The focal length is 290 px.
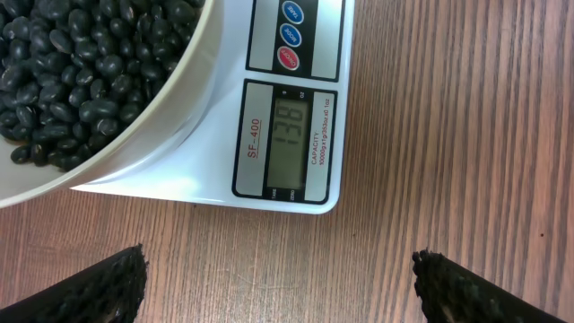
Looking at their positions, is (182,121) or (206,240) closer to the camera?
(182,121)

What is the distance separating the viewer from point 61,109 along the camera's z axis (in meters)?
0.13

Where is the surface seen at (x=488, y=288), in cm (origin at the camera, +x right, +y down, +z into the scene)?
(4.8, 3.0, 6.9)

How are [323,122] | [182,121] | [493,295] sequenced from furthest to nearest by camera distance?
1. [323,122]
2. [182,121]
3. [493,295]

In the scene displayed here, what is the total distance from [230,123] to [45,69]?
3.50 inches

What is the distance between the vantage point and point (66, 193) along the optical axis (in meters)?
0.19

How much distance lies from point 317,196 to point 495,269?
0.12 meters

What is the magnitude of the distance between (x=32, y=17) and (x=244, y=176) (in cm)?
13.1

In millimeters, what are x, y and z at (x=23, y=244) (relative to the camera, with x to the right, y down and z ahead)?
(-170, 53, 185)

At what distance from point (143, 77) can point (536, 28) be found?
24.3 centimetres

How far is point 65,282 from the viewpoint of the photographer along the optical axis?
68mm

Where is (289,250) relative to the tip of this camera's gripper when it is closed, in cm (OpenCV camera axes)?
(0.2, 2.2, 8.7)

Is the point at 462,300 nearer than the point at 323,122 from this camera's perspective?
Yes

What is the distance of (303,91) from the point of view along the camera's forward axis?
0.564 ft

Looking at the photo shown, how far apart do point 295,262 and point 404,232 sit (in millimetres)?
71

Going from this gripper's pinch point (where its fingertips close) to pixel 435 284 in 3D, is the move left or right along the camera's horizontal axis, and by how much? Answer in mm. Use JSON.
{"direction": "right", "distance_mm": 47}

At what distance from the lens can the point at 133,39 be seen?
5.33 inches

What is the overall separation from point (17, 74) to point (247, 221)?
0.14 metres

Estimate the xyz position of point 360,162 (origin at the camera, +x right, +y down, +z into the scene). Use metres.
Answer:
(0.046, 0.000, 0.185)

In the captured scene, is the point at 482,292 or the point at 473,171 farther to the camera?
the point at 473,171

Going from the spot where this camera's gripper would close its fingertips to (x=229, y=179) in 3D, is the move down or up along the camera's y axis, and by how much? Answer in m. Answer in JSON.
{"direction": "up", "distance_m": 0.024}

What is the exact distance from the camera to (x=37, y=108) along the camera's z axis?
0.14 metres

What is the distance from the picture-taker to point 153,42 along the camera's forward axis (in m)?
0.14

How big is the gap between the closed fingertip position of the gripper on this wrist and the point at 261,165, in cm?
8.0

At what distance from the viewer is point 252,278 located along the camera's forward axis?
0.18m

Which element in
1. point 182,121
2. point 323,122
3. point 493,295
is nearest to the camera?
point 493,295

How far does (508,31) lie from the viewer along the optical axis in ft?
0.62
